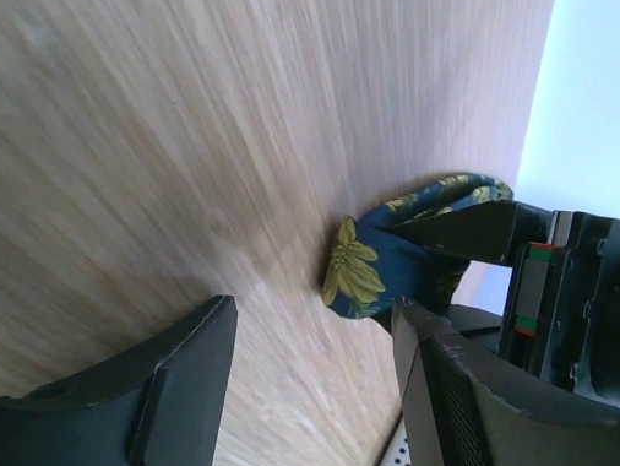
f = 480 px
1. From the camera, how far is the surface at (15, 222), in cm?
8.6 cm
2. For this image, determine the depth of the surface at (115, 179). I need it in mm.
102 mm
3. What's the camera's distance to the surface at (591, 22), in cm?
51.9 cm
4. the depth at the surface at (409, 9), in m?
0.200 m
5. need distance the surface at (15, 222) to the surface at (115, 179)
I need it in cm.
2.2 cm
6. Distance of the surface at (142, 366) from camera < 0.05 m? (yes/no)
No
